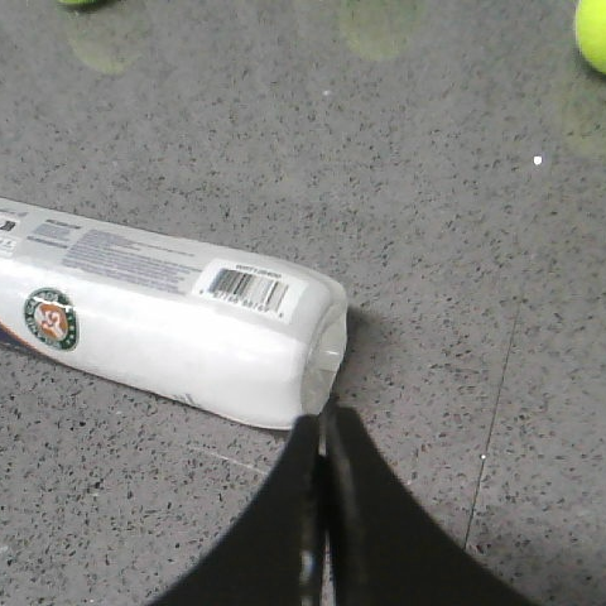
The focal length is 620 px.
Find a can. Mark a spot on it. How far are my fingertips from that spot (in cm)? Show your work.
Where the fingertips would meet: pixel (328, 457), depth ≈ 11.7 cm
Can: pixel (234, 333), depth ≈ 23.5 cm
Ahead = object depth - fingertip depth = 23.5 - 11.7 = 11.8 cm
Right of the fingertips ≈ -3.5 cm
Down from the fingertips ≈ -1.5 cm
Distance = √(ahead² + right² + down²) = √(11.8² + (-3.5)² + (-1.5)²) = 12.4 cm
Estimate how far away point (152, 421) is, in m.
0.295
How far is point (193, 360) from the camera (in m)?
0.237
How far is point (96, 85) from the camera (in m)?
0.471
